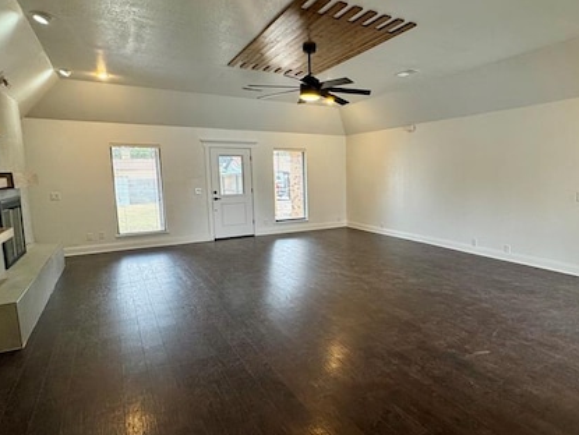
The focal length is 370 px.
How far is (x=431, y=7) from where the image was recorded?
3182mm

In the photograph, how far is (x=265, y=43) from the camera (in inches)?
168

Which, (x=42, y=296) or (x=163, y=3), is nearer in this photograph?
(x=163, y=3)

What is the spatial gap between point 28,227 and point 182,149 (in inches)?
110

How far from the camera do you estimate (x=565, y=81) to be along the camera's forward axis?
4322mm

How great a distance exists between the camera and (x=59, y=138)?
6.95 meters

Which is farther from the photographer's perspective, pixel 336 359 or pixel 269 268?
pixel 269 268

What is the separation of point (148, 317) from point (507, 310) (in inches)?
148

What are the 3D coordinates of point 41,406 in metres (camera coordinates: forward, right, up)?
(2.61, -1.55, -1.21)

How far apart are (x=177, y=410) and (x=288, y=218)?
6.79m

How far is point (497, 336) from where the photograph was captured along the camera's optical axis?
305 cm

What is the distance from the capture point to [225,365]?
9.59ft

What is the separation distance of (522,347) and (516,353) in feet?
0.44

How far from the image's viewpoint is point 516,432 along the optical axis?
75.1 inches

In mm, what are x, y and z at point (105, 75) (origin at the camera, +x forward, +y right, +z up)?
(5983, -2659, 2110)

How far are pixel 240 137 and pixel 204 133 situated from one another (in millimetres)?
771

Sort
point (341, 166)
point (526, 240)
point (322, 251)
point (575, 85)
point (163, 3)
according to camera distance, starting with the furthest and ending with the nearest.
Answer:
point (341, 166) > point (322, 251) > point (526, 240) > point (575, 85) > point (163, 3)

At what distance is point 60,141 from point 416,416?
7.12 m

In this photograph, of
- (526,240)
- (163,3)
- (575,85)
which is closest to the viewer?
(163,3)

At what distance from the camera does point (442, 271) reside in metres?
5.15

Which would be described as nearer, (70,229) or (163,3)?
(163,3)

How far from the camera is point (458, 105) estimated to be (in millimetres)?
5902

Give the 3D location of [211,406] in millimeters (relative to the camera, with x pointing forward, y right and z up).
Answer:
(2431, -470, -1207)
